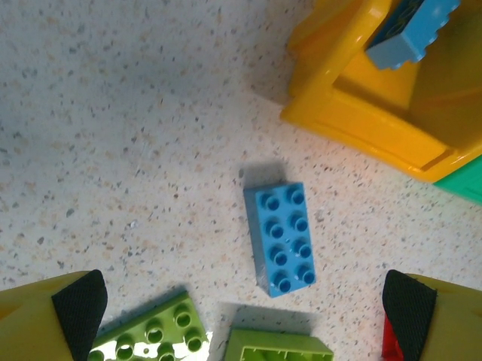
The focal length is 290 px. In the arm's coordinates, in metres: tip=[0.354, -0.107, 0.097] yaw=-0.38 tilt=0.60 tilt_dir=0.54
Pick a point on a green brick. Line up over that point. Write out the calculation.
Green brick: pixel (248, 345)
Going straight down, the gripper lands at: (191, 237)
Offset right in the image ~ 0.028 m
Offset up in the image ~ -0.059 m
Image right, in the arm's axes = (cos(yaw), sin(yaw)) = (cos(-0.38), sin(-0.38)) = (0.929, -0.371)
Image up, in the arm's axes = (-sin(yaw), cos(yaw)) = (0.371, 0.929)
Move = offset right * image right + offset up * image up = 0.028 * (0.929, -0.371) + (-0.059) * (0.371, 0.929) = (0.004, -0.065) m
Goal = tip + move = (0.354, -0.107) + (0.004, -0.065) = (0.358, -0.172) m
Length of the move = sqrt(0.004**2 + (-0.065)**2) = 0.065 m
Lined up before moving (within 0.02 m)? 0.065 >= 0.02, so no
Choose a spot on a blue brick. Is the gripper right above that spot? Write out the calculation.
Blue brick: pixel (275, 207)
Going straight down, the gripper lands at: (191, 237)
Offset right in the image ~ 0.042 m
Offset up in the image ~ 0.019 m
Image right, in the arm's axes = (cos(yaw), sin(yaw)) = (cos(-0.38), sin(-0.38)) = (0.929, -0.371)
Image up, in the arm's axes = (-sin(yaw), cos(yaw)) = (0.371, 0.929)
Move = offset right * image right + offset up * image up = 0.042 * (0.929, -0.371) + 0.019 * (0.371, 0.929) = (0.046, 0.002) m
Goal = tip + move = (0.354, -0.107) + (0.046, 0.002) = (0.400, -0.105) m
Length of the move = sqrt(0.046**2 + 0.002**2) = 0.046 m
Lined up (within 0.02 m)? 0.046 >= 0.02, so no
